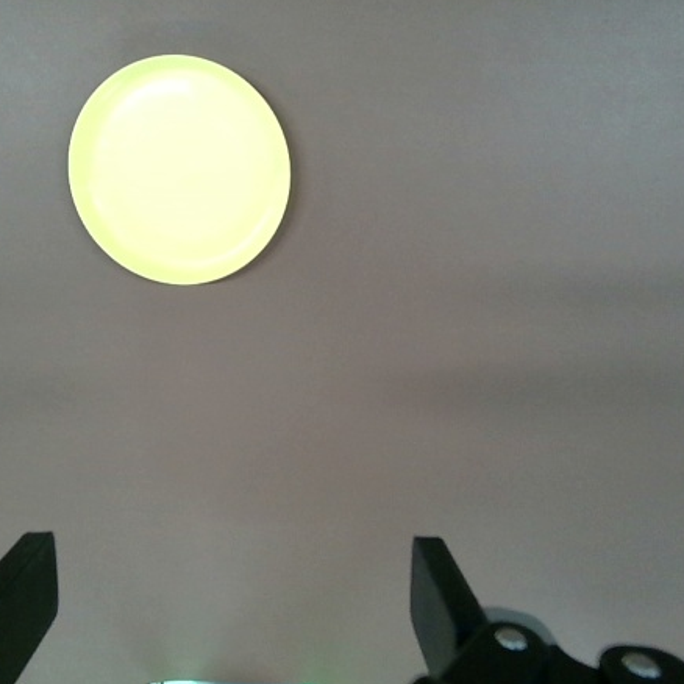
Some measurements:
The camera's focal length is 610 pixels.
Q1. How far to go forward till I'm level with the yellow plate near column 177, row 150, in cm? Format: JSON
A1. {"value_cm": 36.7}

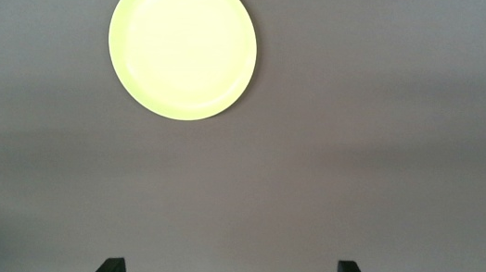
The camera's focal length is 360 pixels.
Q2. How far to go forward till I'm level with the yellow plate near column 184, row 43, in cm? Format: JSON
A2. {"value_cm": 31.6}

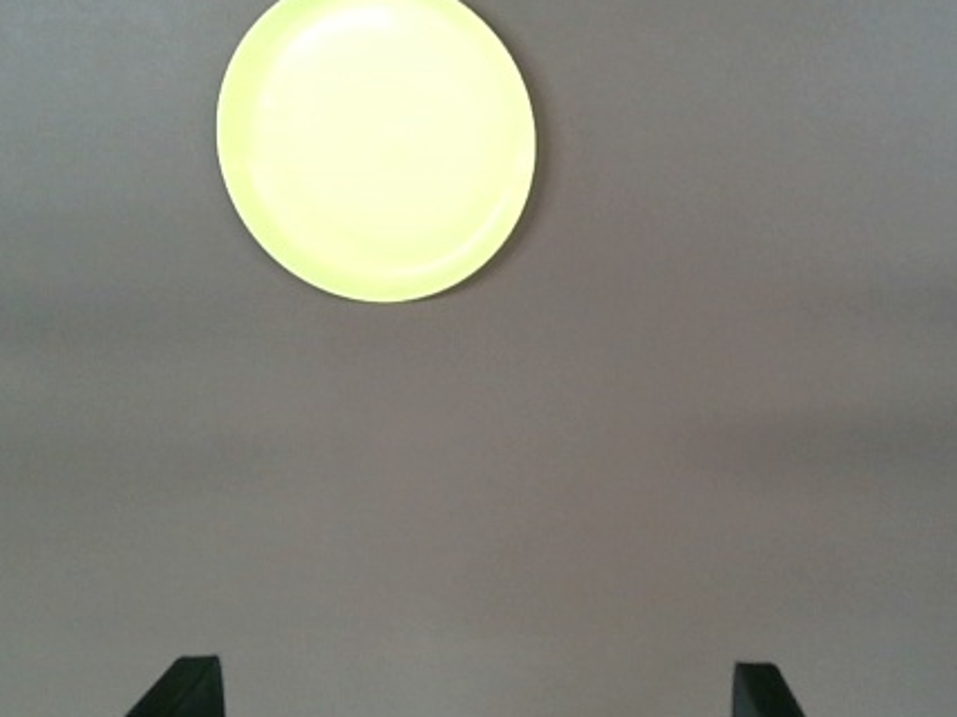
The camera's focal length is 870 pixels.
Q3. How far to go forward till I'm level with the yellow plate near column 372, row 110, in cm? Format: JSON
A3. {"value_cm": 36.6}

